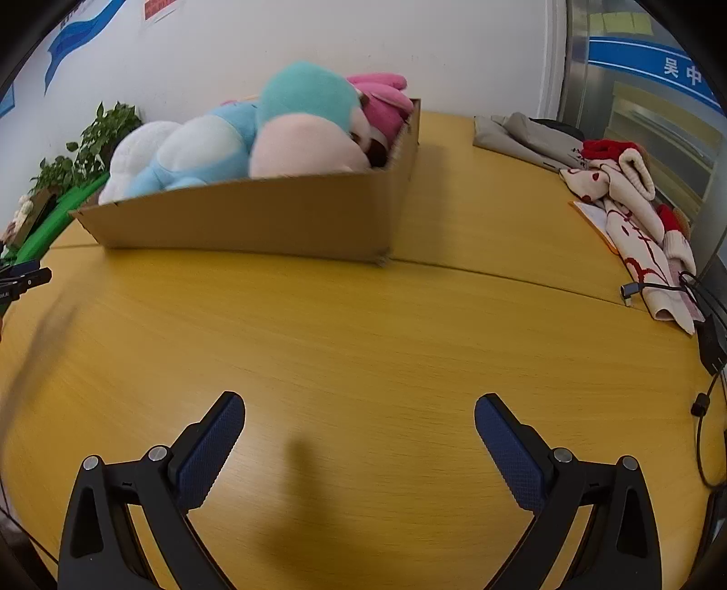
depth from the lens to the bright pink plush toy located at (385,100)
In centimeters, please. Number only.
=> 25.2
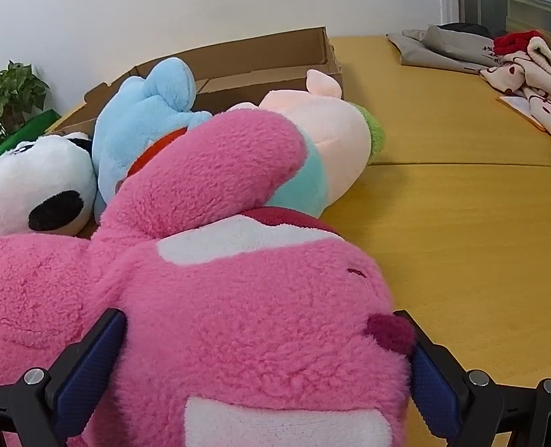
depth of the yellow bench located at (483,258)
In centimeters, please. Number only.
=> 18.8
